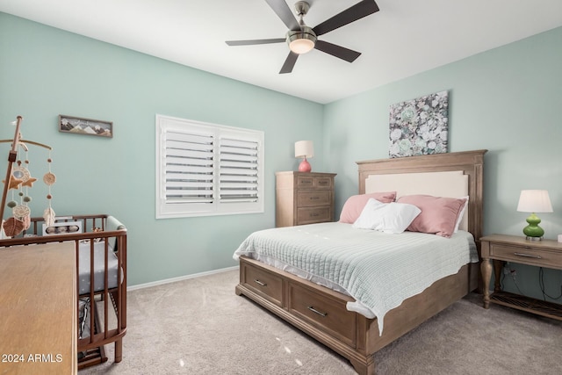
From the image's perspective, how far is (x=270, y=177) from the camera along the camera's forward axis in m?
4.41

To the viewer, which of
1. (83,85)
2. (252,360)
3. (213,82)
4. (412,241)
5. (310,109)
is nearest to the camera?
(252,360)

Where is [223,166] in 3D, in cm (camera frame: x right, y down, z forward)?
(-80, -29, 393)

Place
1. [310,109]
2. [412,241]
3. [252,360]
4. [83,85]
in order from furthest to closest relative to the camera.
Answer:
1. [310,109]
2. [83,85]
3. [412,241]
4. [252,360]

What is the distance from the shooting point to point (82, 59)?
2.88 meters

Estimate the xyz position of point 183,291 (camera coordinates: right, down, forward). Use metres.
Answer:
(-1.10, 1.16, 3.16)

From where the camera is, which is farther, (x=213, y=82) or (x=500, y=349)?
(x=213, y=82)

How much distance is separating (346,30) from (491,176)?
2.24 m

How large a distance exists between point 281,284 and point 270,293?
21cm

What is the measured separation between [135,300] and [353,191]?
11.1 feet

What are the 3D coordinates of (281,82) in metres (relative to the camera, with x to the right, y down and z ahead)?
(0.01, -1.53, 4.10)

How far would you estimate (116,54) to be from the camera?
3080 mm

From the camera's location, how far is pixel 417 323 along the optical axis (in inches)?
86.8

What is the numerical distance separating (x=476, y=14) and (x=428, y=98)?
1223 mm

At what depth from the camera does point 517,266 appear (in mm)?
2955

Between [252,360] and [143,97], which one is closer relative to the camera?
[252,360]

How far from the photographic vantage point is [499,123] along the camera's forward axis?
3086mm

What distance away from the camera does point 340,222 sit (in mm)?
3766

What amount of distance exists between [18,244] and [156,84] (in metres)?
2.41

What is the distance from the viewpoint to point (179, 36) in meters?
2.85

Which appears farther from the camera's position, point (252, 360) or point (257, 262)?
point (257, 262)

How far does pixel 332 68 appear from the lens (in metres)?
3.60

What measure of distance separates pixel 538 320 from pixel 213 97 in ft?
13.8
